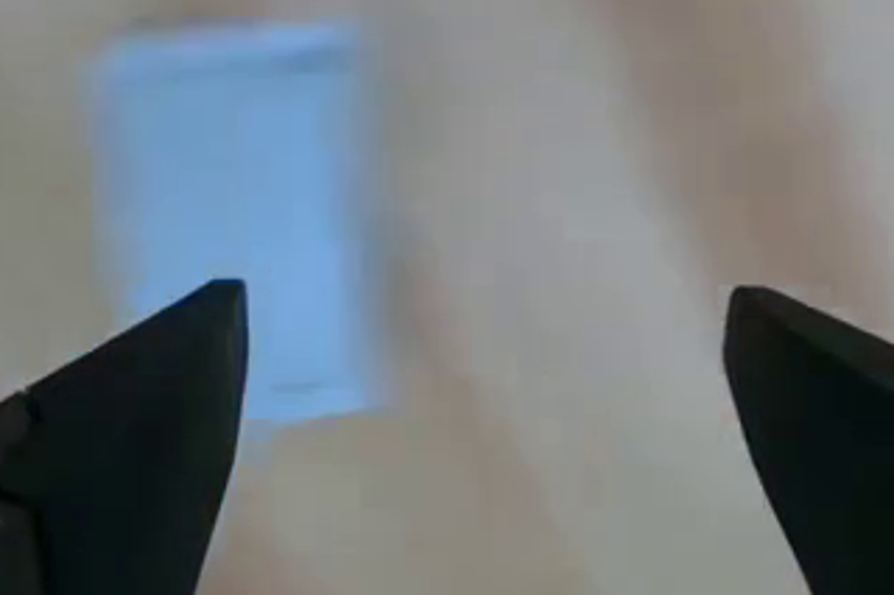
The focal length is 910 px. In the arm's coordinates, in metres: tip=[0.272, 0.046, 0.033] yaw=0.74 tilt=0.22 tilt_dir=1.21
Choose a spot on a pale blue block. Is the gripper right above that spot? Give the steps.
Pale blue block: at (244, 213)
Spot straight below the gripper: (415, 210)
Offset right in the image ~ -0.028 m
Offset up in the image ~ 0.007 m
Image right, in the arm's axes = (cos(yaw), sin(yaw)) = (cos(0.74), sin(0.74)) = (0.738, 0.674)
Image up, in the arm's axes = (-sin(yaw), cos(yaw)) = (-0.674, 0.738)
Move = offset right * image right + offset up * image up = -0.028 * (0.738, 0.674) + 0.007 * (-0.674, 0.738) = (-0.025, -0.014) m
Target = tip + move = (0.272, 0.046) + (-0.025, -0.014) = (0.247, 0.032) m
Distance to move = sqrt((-0.025)**2 + (-0.014)**2) = 0.029 m
Lined up (within 0.02 m)? 0.029 >= 0.02, so no
